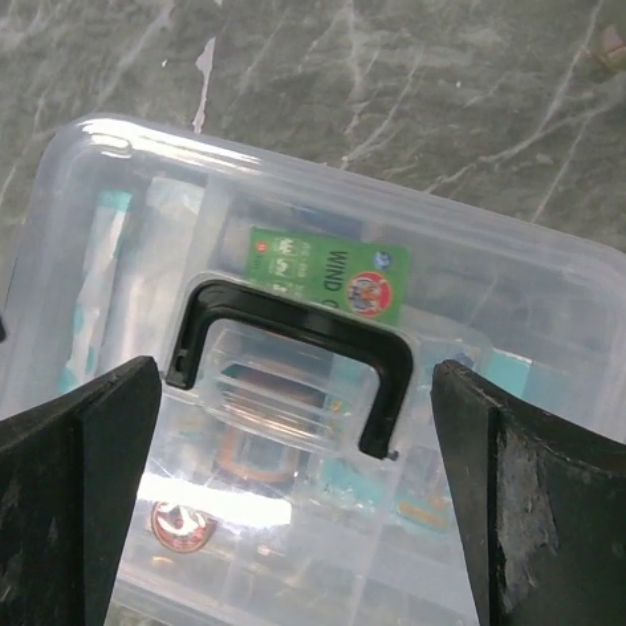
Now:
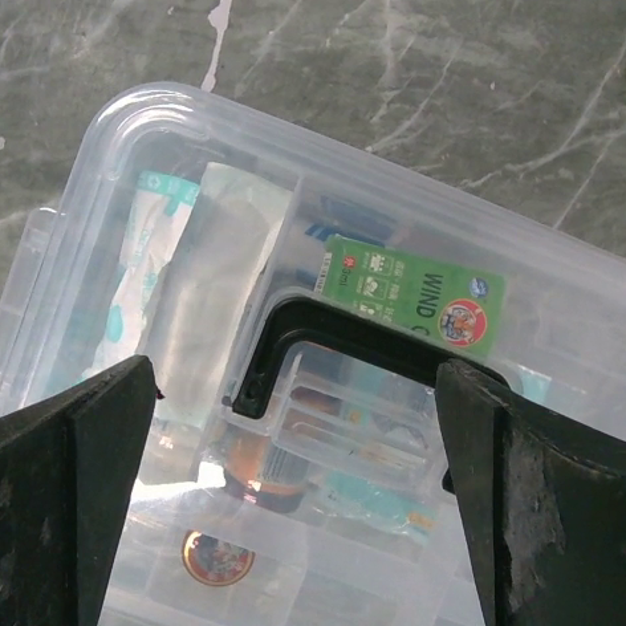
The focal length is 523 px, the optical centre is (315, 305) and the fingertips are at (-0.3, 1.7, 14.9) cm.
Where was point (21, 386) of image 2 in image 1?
[9, 375]
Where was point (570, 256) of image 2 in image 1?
[484, 227]
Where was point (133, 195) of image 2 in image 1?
[93, 211]
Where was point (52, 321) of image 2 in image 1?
[26, 319]
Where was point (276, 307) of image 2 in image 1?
[195, 289]
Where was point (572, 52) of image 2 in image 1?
[536, 40]
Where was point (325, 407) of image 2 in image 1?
[249, 378]
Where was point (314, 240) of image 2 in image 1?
[238, 233]
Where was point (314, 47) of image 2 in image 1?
[288, 74]
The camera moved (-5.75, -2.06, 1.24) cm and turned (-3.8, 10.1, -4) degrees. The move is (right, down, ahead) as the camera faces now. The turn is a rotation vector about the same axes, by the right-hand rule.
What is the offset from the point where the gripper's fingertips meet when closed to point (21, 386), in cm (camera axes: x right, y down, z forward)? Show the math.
In image 1: (9, 375)
Lens distortion: small
Without the rotation = (9, 375) rotated by (3.8, -10.1, 4) degrees = (-132, 319)
Parallax in x = -132 - 21 = -153 px
Pixels from centre = -132 - 315 = -447 px
Depth = (focal length * move right - pixels from centre * move ahead) / parallax = (523 * (-5.75) - (-447) * 1.24) / (-153) = (-3007.25 - (-554.28)) / (-153) = -2452.97 / (-153) = 16.0 cm
Right of the camera = (x - centre x) * depth / focal length = (21 - 315) * 16.0 / 523 = -9.0 cm
Down from the camera = (y - centre y) * depth / focal length = (386 - 305) * 16.0 / 523 = 2.5 cm
Offset = (right, down, depth) - fingertips = (-9.0, 2.5, 16.0) - (-0.3, 1.7, 14.9) = (-8.7, 0.8, 1.1) cm
Between the fingers? no
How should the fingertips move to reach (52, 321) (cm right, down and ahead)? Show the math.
In image 1: (26, 319)
Lens distortion: small
Without the rotation = (26, 319) rotated by (3.8, -10.1, 4) degrees = (-109, 257)
Parallax in x = -109 - 52 = -161 px
Pixels from centre = -109 - 315 = -424 px
Depth = (focal length * move right - pixels from centre * move ahead) / parallax = (523 * (-5.75) - (-424) * 1.24) / (-161) = (-3007.25 - (-525.76)) / (-161) = -2481.49 / (-161) = 15.4 cm
Right of the camera = (x - centre x) * depth / focal length = (52 - 315) * 15.4 / 523 = -7.7 cm
Down from the camera = (y - centre y) * depth / focal length = (321 - 305) * 15.4 / 523 = 0.5 cm
Offset = (right, down, depth) - fingertips = (-7.7, 0.5, 15.4) - (-0.3, 1.7, 14.9) = (-7.4, -1.2, 0.5) cm
Between the fingers? no
